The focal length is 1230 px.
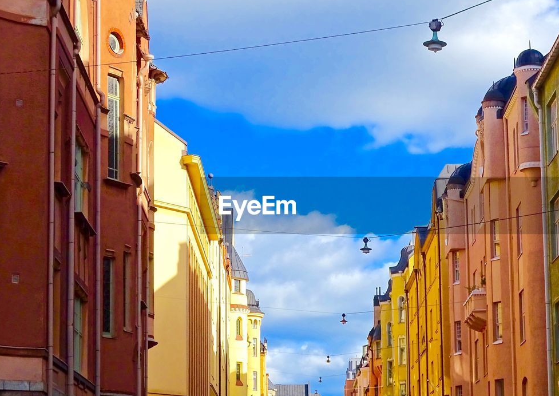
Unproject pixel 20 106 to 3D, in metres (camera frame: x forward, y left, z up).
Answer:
(22.62, 4.75, 1.67)

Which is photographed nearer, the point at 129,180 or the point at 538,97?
the point at 129,180

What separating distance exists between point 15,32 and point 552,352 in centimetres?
2050

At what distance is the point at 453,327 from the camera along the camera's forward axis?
59.0 metres

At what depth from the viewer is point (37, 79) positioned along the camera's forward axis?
75.1 feet

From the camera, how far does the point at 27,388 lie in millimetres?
21692

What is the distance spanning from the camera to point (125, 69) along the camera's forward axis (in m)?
31.8

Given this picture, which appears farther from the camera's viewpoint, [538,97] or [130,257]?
[538,97]

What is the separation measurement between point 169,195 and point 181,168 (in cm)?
156

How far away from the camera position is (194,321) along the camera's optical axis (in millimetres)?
56457

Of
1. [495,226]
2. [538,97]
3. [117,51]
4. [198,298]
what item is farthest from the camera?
[198,298]

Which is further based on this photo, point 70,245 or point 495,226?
point 495,226

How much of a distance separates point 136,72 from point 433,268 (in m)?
37.2

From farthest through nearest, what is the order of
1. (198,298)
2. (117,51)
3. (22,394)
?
(198,298), (117,51), (22,394)

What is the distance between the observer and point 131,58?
105ft

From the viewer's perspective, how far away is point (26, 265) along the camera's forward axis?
22.2m

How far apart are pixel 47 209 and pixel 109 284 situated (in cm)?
783

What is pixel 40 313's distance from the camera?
22212mm

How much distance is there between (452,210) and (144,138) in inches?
987

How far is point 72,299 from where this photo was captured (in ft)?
81.6

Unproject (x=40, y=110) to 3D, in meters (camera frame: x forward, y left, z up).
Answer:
(22.83, 4.43, 1.61)

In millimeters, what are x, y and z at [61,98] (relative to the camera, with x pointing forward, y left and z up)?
(24895, 4400, 2015)

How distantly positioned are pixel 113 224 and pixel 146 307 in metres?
6.37
